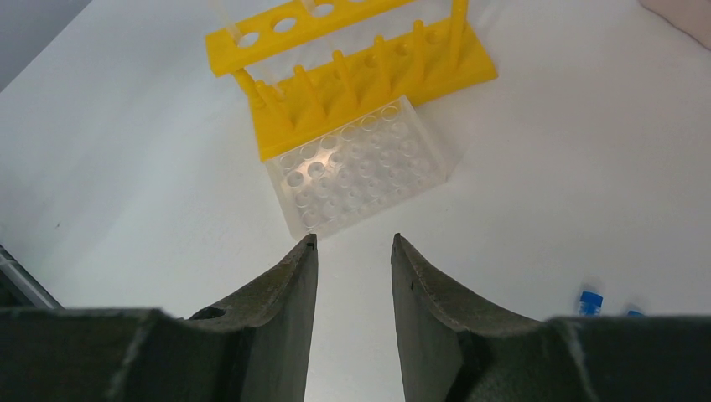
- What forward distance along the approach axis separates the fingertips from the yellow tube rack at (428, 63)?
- about 234 mm
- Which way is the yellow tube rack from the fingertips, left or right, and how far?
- right: 68 mm
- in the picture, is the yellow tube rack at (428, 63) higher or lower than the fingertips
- higher
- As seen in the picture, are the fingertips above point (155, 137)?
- no
